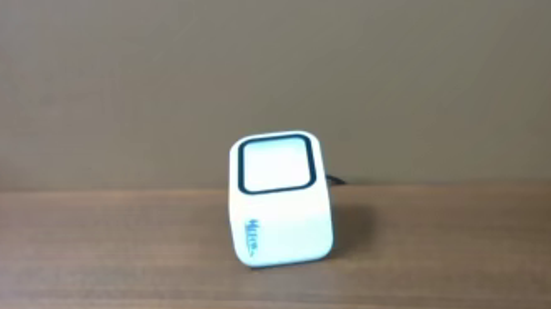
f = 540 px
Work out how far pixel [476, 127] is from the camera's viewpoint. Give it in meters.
0.572 m
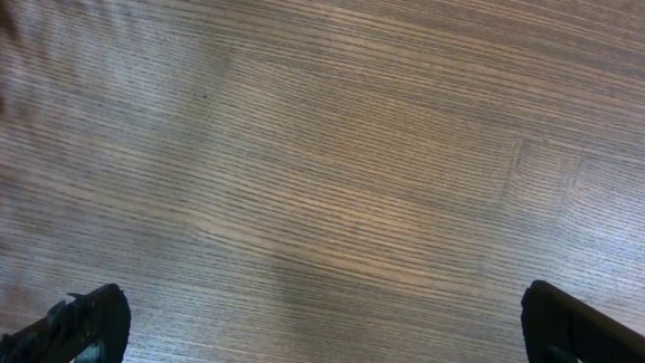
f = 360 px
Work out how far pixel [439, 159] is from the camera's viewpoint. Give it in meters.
0.198 m
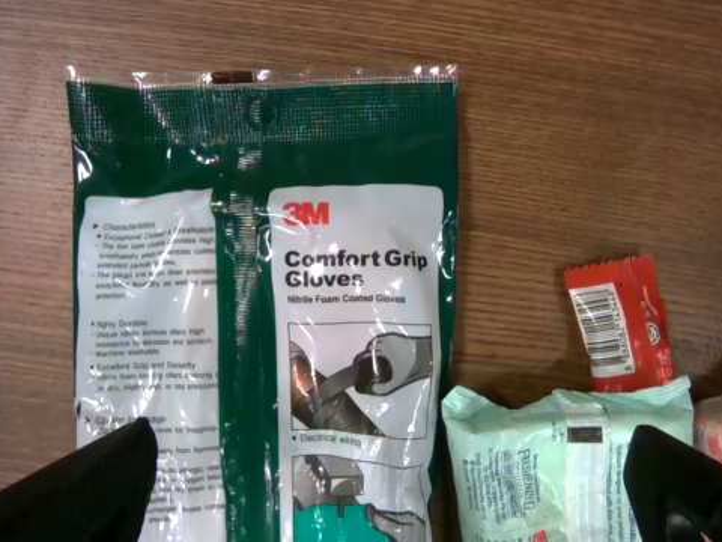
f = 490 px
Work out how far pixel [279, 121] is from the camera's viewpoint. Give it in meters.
0.182 m
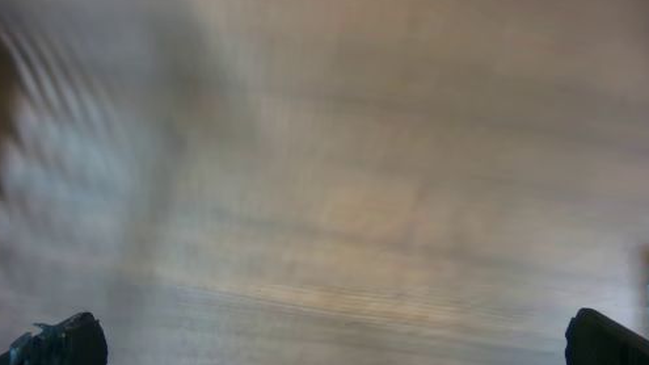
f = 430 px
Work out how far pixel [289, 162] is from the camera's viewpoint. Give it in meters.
0.296 m
